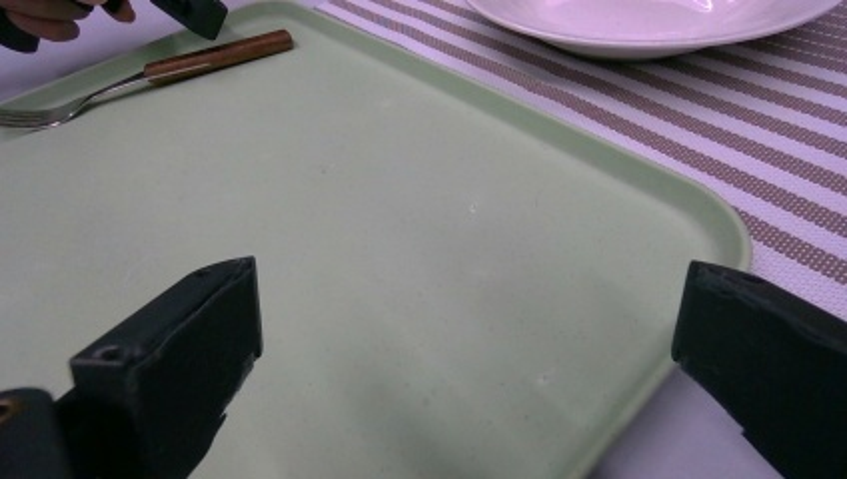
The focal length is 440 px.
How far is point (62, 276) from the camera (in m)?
0.192
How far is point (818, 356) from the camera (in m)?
0.061
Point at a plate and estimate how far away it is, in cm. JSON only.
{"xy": [718, 22], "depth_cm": 25.0}
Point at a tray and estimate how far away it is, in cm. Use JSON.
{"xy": [474, 244], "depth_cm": 17.3}
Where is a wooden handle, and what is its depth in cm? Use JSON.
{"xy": [188, 64], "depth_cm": 29.3}
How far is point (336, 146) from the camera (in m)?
0.226
